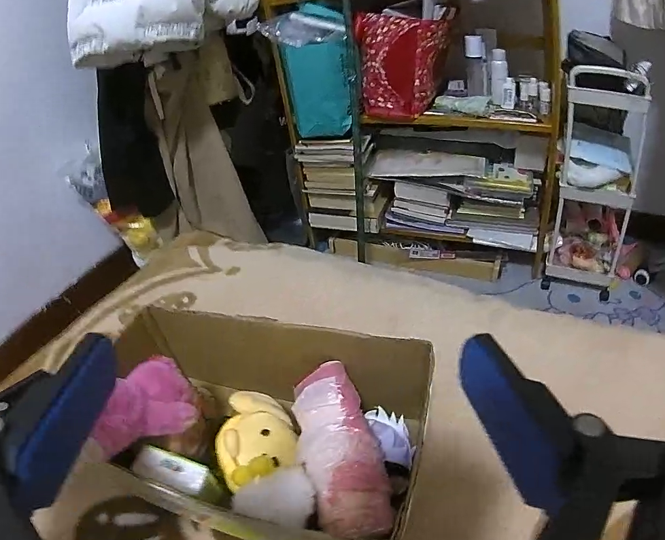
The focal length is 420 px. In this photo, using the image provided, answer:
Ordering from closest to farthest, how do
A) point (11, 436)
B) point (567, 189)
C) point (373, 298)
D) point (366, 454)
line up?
1. point (11, 436)
2. point (366, 454)
3. point (373, 298)
4. point (567, 189)

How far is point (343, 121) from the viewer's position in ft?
3.22

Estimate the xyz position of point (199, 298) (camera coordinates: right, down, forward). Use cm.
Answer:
(-17.3, 4.0, 53.2)

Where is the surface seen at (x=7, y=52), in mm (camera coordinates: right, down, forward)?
(-889, -576, 777)

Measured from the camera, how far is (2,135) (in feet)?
2.78

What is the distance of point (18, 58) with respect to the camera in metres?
0.81

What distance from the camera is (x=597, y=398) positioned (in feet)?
1.09

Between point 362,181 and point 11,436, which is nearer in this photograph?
point 11,436

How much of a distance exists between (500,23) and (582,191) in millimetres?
500

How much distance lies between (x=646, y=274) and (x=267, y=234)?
115.4 centimetres

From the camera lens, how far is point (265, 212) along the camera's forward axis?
4.151 ft

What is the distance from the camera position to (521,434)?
0.08m

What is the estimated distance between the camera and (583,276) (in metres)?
0.96

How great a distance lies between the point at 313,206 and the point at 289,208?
12.7cm

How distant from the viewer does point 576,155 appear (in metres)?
0.82

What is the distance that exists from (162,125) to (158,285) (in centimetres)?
60.5

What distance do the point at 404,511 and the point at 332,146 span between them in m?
0.94

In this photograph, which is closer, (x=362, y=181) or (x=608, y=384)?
(x=608, y=384)

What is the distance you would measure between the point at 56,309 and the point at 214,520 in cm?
120.1

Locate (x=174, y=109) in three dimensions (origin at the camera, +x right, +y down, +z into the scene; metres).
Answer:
(-0.407, -0.413, 0.975)

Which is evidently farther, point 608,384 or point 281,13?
point 281,13

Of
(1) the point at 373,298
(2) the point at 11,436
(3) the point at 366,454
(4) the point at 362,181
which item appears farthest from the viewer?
(4) the point at 362,181

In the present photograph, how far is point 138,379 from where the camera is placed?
275 millimetres
